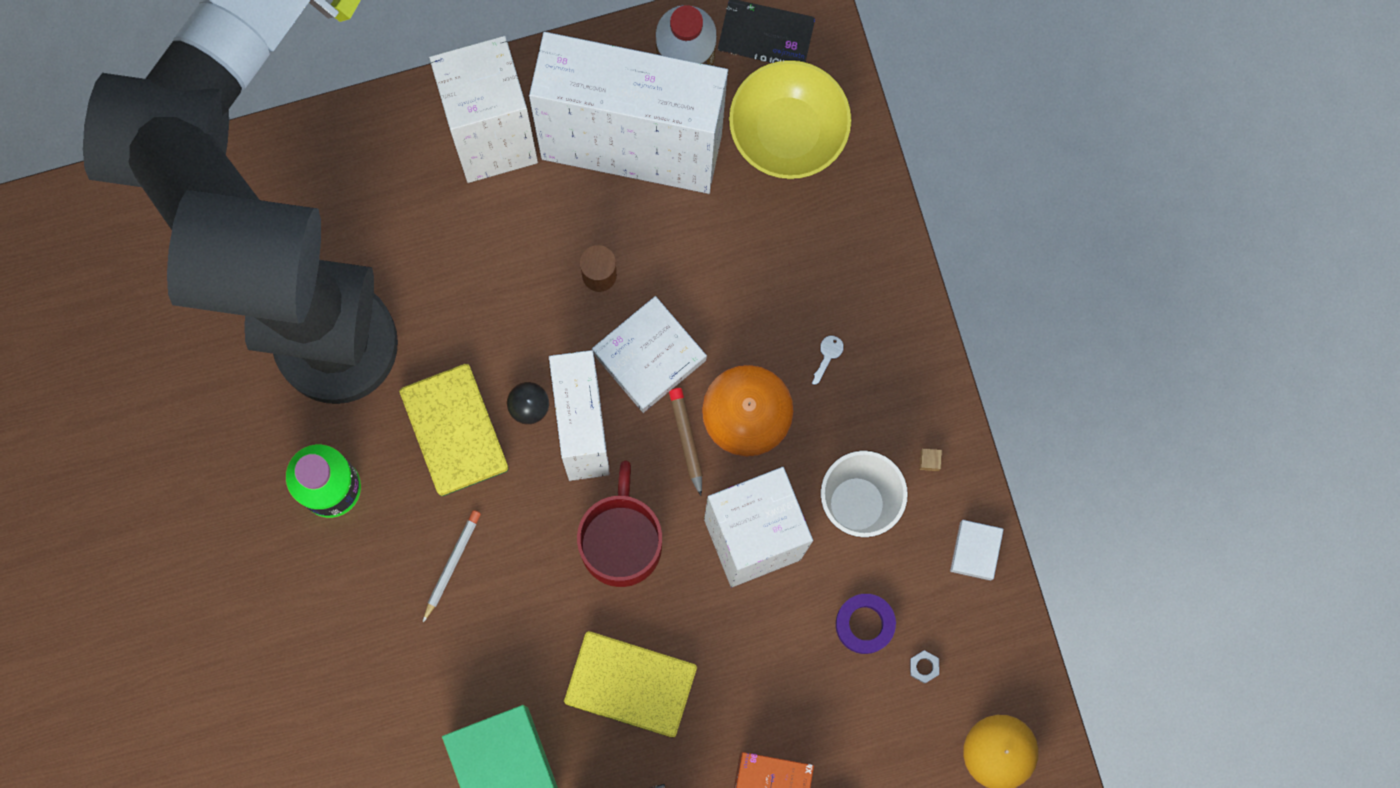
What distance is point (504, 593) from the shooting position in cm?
228.1

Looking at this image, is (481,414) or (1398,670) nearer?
(481,414)

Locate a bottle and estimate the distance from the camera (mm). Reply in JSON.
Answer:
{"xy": [687, 35], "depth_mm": 2231}

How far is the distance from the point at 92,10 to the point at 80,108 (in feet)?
0.410

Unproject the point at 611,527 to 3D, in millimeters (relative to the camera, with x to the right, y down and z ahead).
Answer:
(-83, 125, 2288)

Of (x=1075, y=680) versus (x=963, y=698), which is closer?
(x=963, y=698)

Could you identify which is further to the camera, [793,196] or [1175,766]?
[1175,766]

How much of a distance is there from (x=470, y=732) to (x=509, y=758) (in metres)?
0.042

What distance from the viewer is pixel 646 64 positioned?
213.1cm

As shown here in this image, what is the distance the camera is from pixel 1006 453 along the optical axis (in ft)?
9.687

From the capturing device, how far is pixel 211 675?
2266 mm

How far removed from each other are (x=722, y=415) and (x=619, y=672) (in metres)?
0.253

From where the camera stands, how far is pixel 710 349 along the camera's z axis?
2.320m

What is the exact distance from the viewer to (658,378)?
2.286 m

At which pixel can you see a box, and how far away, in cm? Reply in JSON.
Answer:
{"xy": [485, 108], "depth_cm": 215.2}

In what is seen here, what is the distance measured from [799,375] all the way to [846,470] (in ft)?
0.371

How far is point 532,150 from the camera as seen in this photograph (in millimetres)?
2295

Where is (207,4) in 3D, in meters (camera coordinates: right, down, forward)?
(-0.396, -0.313, 1.966)

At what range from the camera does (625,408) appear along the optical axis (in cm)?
231.0
